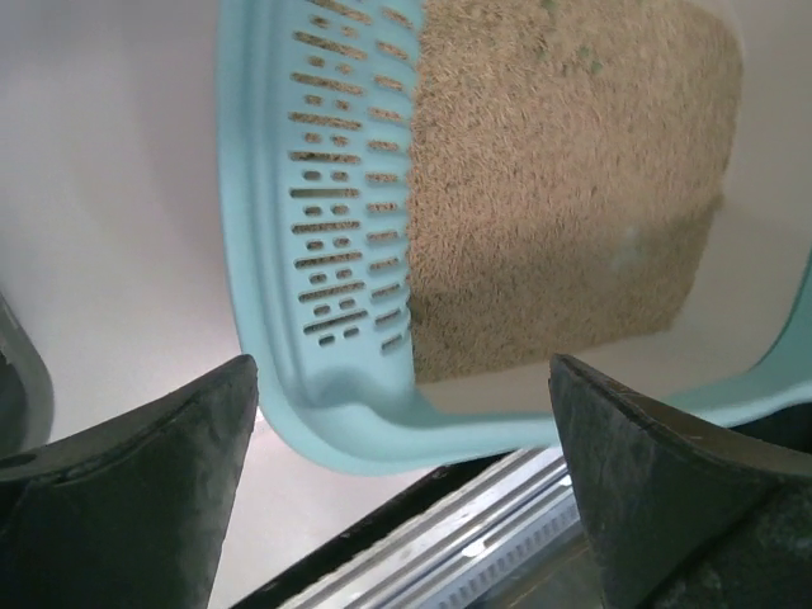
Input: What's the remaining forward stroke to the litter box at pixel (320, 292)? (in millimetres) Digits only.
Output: 61
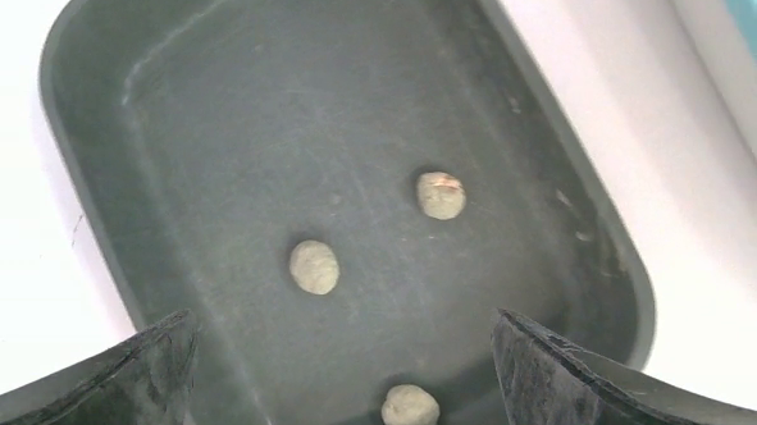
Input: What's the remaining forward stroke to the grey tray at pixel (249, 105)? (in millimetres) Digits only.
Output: 219
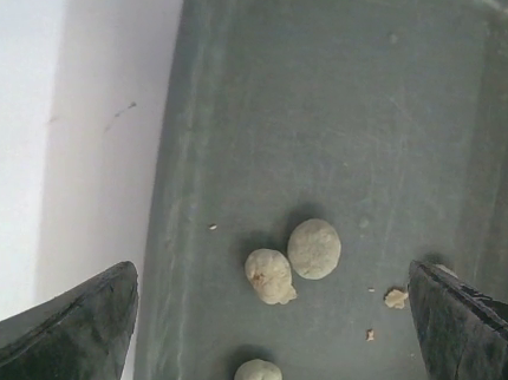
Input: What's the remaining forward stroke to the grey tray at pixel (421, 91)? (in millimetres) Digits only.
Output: 172
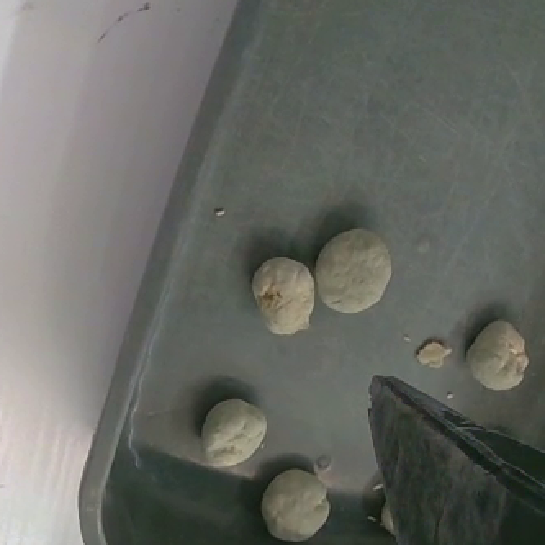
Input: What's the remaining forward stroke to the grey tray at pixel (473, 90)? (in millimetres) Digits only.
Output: 165
